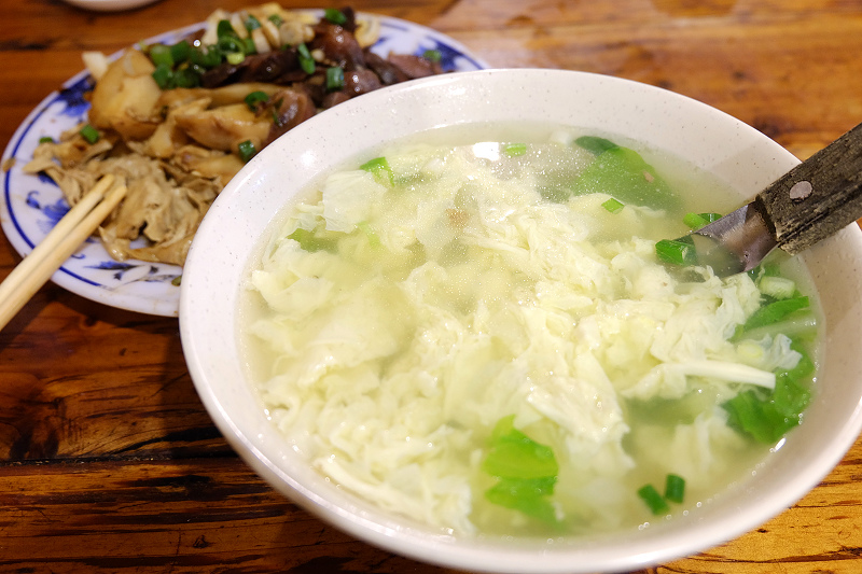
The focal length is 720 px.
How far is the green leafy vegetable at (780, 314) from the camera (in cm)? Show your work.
Edges: (743, 326), (809, 302)
Physical size: about 2.0 cm
Apparent size = sqrt((809 - 743)^2 + (326 - 302)^2) = 70 px
Distance = focal length * physical size / apparent size = 720 * 2.0 / 70 = 20.6 cm
